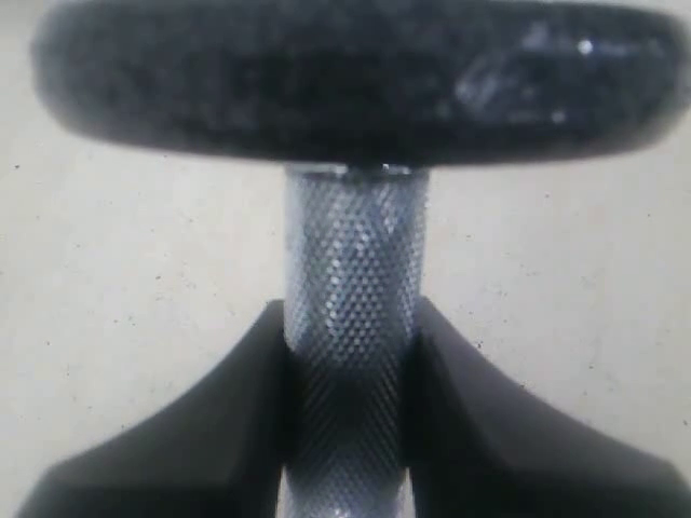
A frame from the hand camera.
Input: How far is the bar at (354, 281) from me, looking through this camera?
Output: Roughly 3.6 inches
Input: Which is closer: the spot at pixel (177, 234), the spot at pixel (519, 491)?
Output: The spot at pixel (519, 491)
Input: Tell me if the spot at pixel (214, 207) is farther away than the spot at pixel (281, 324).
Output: Yes
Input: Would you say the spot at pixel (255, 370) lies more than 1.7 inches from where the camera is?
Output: Yes
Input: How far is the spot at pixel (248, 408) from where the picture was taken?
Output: Roughly 3.0 inches
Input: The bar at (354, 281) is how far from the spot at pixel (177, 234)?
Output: Roughly 7.3 inches
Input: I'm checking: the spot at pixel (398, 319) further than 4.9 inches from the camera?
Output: No
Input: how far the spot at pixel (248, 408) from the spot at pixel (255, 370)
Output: Roughly 0.5 inches
